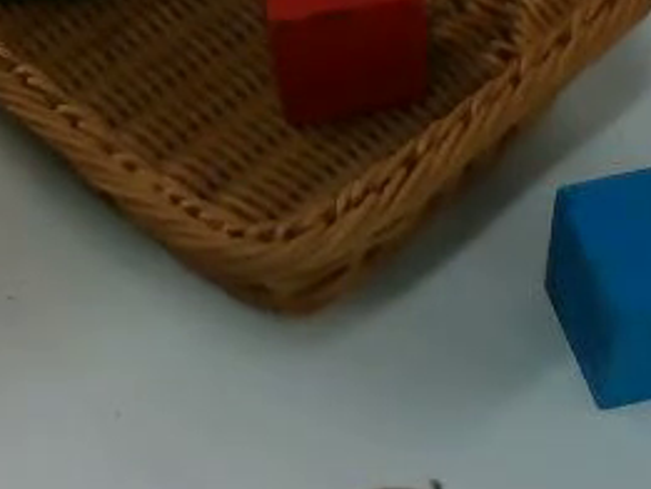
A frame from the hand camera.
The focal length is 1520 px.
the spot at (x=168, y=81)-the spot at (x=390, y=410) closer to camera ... the spot at (x=390, y=410)
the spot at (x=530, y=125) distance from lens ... 20 inches
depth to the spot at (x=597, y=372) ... 18 inches
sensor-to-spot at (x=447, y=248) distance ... 19 inches
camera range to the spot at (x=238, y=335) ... 19 inches
